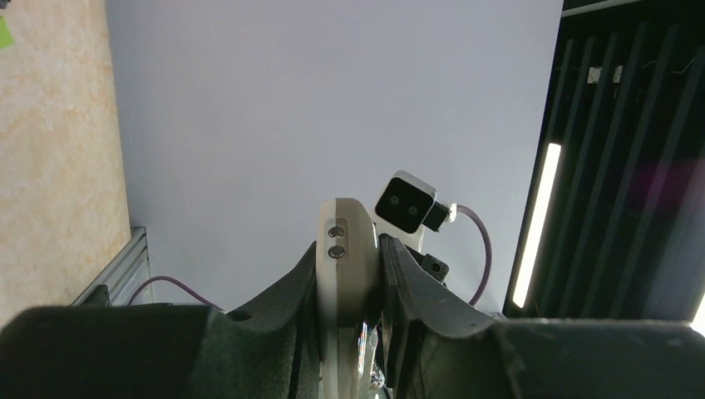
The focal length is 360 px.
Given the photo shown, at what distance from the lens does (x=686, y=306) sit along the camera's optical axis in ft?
5.29

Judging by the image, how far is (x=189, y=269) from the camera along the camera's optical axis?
0.82m

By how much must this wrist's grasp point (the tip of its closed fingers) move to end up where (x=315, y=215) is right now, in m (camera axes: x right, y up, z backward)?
(-0.101, -0.019, -0.698)

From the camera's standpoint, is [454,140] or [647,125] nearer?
[454,140]

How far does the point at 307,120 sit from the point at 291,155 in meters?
0.08

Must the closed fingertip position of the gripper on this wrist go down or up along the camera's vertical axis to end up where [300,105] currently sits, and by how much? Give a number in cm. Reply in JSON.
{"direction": "up", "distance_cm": 21.8}

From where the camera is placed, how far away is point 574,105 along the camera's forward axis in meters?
2.12

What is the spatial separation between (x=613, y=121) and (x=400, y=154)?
1.61m

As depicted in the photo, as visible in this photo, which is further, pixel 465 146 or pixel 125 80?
pixel 465 146

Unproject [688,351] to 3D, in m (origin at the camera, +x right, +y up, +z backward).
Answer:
(0.030, -0.014, -0.033)

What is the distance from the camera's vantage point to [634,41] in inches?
69.74

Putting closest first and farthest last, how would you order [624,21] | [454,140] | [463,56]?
[463,56], [454,140], [624,21]

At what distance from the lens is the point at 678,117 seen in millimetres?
1590

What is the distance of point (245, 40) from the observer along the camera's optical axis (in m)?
0.70

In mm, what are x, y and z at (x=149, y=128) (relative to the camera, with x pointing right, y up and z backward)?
(-418, 142, -713)

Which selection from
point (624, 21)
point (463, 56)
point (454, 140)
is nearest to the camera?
point (463, 56)

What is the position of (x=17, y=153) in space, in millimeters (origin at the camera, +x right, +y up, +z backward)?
(-370, 50, -386)

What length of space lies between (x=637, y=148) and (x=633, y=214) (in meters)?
0.34

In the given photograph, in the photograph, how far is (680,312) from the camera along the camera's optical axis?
162.9 centimetres

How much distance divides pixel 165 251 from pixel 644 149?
2.08 meters

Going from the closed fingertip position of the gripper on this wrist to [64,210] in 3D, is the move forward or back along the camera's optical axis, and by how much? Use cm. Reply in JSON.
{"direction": "forward", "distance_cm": 32.5}

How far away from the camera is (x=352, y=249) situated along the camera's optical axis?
0.11m

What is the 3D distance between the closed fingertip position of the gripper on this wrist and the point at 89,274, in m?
0.58

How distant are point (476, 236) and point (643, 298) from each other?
1.40 metres

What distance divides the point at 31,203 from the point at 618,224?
7.419 ft

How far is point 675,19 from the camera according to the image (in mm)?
1614

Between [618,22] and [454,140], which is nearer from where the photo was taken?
[454,140]
